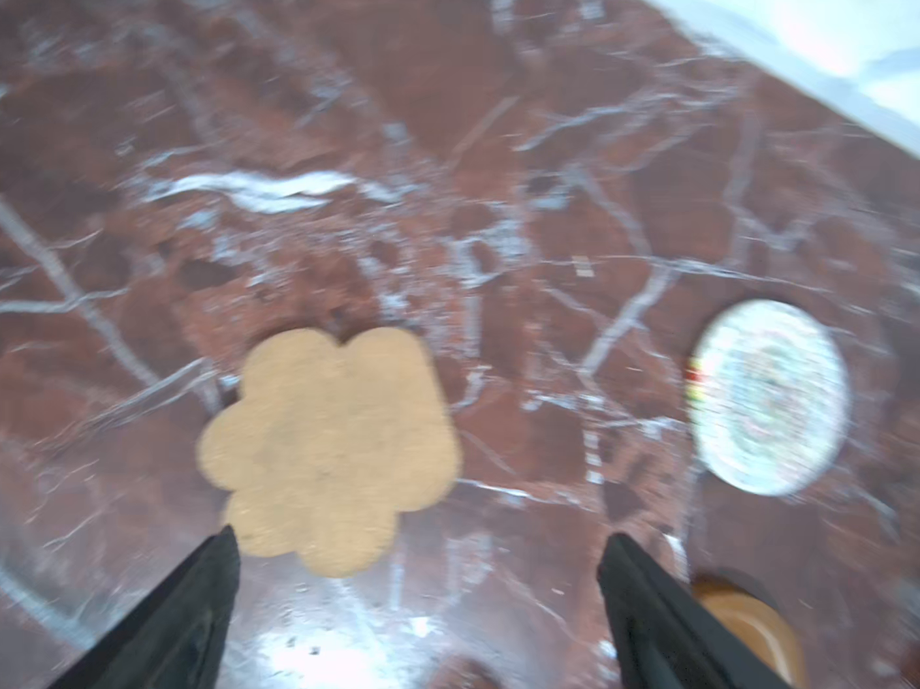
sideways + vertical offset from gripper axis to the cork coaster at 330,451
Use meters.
left 0.042 m / down 0.071 m
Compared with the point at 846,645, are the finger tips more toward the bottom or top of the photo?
top
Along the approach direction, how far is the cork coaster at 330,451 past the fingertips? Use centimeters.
~10.7 cm
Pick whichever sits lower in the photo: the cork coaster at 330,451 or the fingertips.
the fingertips
